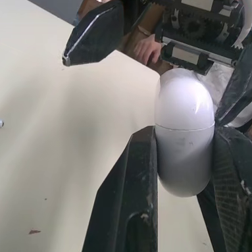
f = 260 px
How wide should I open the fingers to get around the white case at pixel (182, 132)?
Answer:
Approximately 19 mm.
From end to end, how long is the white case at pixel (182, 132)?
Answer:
Approximately 45 mm.
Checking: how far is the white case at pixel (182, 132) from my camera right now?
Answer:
Approximately 83 mm.
